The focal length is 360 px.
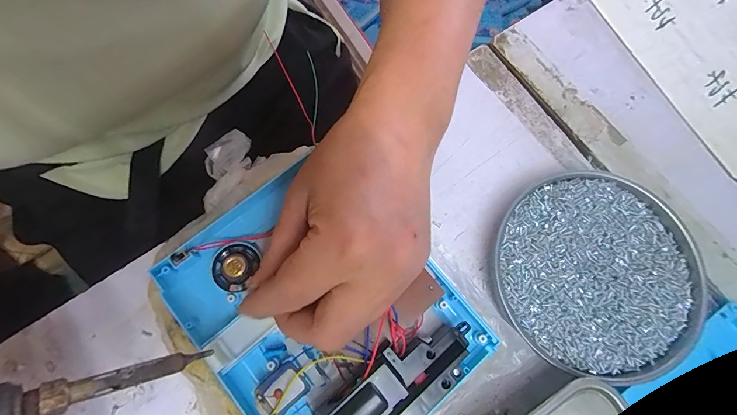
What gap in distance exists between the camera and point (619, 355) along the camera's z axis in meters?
0.227

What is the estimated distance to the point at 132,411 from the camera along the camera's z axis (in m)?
0.227

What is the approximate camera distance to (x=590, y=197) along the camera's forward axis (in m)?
0.252

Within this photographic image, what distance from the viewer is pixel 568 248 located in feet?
0.825

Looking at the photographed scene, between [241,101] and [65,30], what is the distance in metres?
0.157

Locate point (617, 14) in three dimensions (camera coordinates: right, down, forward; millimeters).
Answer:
(218, -169, 312)

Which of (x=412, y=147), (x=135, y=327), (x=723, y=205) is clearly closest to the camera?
(x=412, y=147)

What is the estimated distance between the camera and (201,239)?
0.218m

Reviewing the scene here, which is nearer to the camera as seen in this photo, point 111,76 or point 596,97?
point 111,76

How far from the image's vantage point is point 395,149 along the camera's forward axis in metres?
0.169

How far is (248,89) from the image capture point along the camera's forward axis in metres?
0.319

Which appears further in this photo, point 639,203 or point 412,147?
point 639,203

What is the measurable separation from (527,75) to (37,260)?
3.300ft

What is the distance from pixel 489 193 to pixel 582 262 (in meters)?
0.079

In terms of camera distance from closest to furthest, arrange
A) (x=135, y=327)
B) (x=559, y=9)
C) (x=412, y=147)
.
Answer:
(x=412, y=147), (x=135, y=327), (x=559, y=9)

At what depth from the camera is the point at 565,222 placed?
9.95 inches

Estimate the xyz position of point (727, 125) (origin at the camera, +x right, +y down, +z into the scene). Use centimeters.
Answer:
(28.9, -6.6, 28.7)

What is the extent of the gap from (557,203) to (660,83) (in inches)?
6.06

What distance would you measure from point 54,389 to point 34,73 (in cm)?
14.2

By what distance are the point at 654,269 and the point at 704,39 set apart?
222 mm

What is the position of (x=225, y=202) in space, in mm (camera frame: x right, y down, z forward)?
(-91, -3, 226)

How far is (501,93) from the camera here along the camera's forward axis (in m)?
0.296
